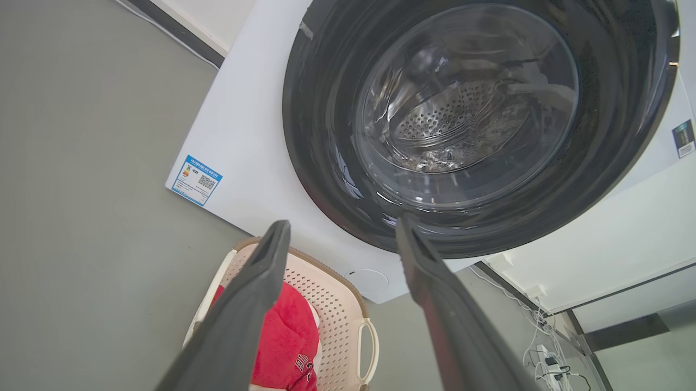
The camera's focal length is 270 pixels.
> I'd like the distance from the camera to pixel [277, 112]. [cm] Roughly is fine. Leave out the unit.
39
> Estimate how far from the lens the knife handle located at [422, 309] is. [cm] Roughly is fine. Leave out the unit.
Not visible
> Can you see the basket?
Yes
